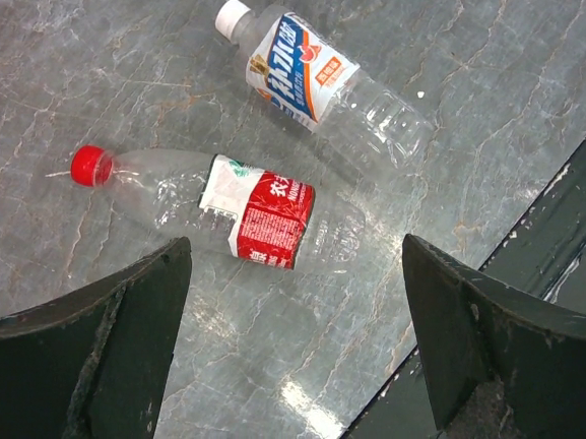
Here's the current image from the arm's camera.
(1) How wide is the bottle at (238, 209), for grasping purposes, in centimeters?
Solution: 7.4 cm, roughly.
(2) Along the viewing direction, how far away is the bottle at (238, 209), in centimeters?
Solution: I'd estimate 29.5 cm.
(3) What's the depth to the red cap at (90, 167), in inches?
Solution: Estimated at 11.7 in.
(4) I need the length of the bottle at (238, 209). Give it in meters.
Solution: About 0.223 m.
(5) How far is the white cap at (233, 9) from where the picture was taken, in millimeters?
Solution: Somewhere near 321 mm.
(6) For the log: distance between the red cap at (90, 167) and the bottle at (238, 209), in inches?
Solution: It comes to 4.6 in.
